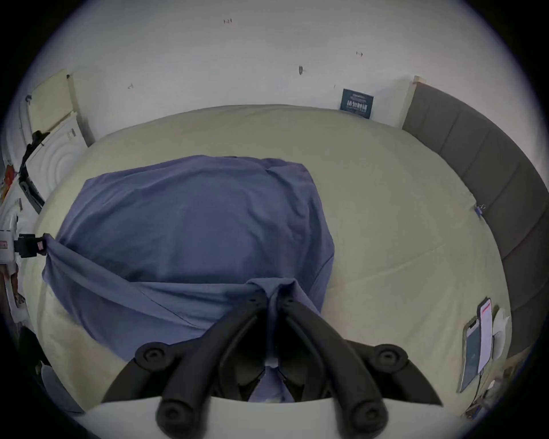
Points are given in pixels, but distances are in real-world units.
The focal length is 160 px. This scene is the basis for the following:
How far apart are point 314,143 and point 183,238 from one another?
346mm

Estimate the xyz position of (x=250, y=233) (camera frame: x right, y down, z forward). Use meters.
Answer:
(-0.027, 0.014, 0.177)

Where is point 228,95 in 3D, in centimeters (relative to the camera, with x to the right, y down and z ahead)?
(-23.1, -62.2, 63.6)

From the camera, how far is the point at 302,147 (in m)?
0.340

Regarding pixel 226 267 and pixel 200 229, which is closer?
pixel 226 267

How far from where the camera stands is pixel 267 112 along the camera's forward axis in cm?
53.2

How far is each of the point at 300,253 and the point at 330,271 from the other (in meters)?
0.037

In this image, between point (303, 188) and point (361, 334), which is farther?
point (303, 188)

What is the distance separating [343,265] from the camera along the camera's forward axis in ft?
0.569

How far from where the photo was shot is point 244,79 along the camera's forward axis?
57.3cm

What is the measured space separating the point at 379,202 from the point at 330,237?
0.136 m

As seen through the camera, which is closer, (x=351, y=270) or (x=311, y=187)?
(x=351, y=270)

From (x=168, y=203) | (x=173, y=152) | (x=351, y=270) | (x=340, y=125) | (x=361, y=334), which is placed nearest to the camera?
(x=361, y=334)

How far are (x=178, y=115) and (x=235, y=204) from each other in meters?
0.815

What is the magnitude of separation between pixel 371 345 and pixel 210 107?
1.005 m

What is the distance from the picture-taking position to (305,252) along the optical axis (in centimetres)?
16.8

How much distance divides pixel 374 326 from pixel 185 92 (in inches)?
42.30

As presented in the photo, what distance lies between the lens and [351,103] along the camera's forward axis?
63.4cm

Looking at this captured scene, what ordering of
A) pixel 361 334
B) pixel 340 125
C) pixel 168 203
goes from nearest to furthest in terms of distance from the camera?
pixel 361 334 < pixel 168 203 < pixel 340 125

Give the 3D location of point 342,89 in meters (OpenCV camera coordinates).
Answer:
(0.334, -0.644, 0.588)

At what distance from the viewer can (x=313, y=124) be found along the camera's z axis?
1.487ft

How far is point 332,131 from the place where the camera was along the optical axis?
0.423 m

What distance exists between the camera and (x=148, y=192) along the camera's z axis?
21.6 cm
